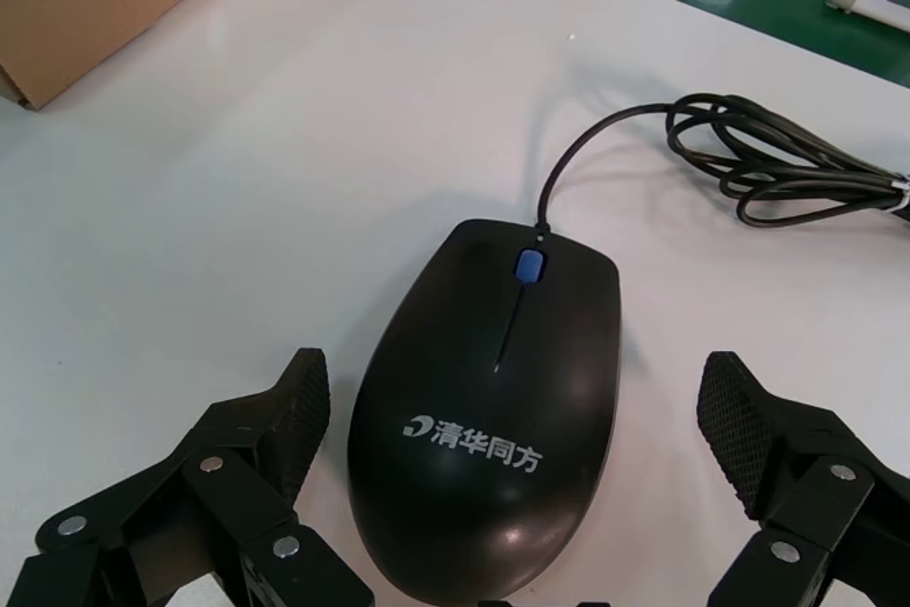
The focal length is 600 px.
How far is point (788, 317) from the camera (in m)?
0.204
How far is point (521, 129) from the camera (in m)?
0.240
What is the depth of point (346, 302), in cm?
19.1
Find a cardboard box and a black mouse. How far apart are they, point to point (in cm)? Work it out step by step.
Cardboard box: pixel (23, 46), depth ≈ 20.7 cm
Black mouse: pixel (484, 404), depth ≈ 13.6 cm
Difference in the image plane ≈ 20.0 cm
Depth difference = 20.7 - 13.6 = 7.1 cm
Straight-line distance = √(difference in the image plane² + depth difference²) = √(20.0² + 7.1²) = 21.2 cm
